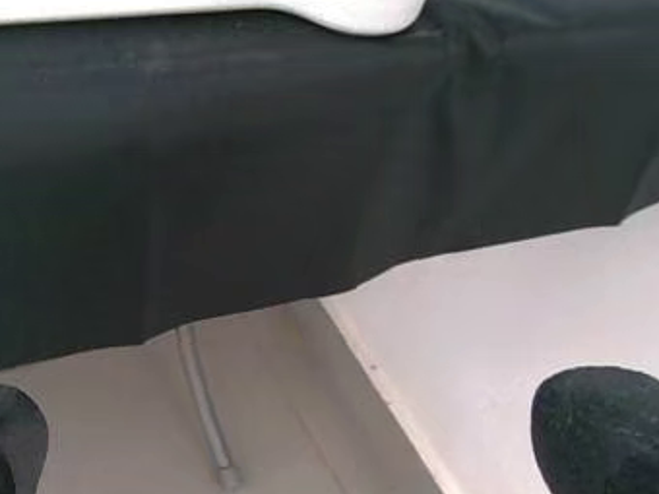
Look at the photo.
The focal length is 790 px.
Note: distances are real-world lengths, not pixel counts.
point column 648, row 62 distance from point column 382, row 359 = 65.5 cm
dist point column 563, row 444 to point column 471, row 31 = 23.5 cm
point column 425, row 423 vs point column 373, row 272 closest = point column 373, row 272
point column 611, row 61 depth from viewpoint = 34.6 cm
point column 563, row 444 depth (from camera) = 9.7 cm
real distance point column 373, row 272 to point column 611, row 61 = 12.9 cm
